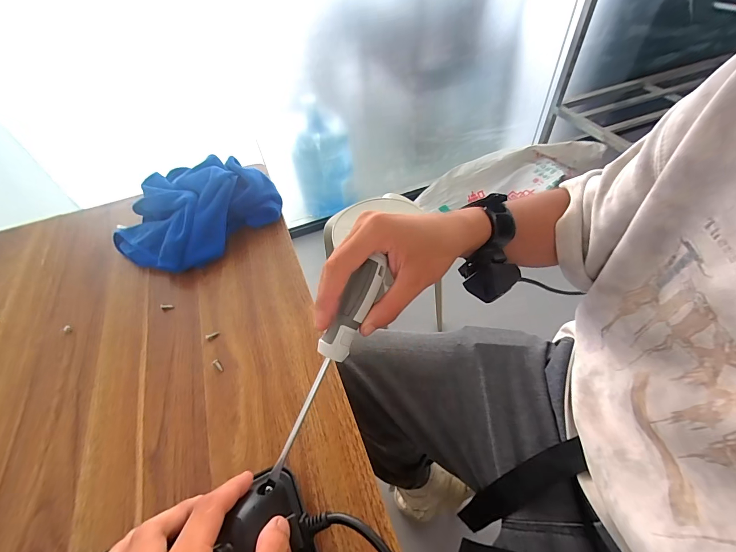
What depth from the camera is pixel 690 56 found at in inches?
64.69

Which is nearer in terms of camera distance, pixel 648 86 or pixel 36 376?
pixel 36 376

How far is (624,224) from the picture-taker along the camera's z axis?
28.5cm

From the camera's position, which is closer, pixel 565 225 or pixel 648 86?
pixel 565 225

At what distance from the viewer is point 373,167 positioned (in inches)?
57.71

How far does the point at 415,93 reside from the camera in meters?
1.343

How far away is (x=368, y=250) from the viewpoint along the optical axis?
240 millimetres

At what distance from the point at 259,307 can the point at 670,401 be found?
377 millimetres

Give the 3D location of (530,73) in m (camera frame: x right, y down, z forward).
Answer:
(0.671, -0.833, 1.392)

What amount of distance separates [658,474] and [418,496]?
0.557m

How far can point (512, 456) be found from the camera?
38.5 cm

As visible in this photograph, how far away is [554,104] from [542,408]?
5.118 feet

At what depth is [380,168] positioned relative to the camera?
4.869 ft

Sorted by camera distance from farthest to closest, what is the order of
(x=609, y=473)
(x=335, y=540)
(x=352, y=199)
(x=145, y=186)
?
(x=352, y=199) > (x=145, y=186) > (x=609, y=473) > (x=335, y=540)

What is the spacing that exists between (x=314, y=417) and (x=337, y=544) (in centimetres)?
8.9

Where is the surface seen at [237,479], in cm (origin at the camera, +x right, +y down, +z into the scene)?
(-8.7, 13.6, 22.6)

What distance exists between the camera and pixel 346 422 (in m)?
0.287

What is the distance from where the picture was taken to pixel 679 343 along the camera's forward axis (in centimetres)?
26.0

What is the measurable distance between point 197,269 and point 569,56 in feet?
5.354

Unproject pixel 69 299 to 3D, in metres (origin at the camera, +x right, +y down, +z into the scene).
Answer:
(-0.358, 0.028, 0.406)

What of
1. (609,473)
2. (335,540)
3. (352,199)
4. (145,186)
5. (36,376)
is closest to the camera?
(335,540)

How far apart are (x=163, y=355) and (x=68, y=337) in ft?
0.410

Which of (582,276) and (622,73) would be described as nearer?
(582,276)
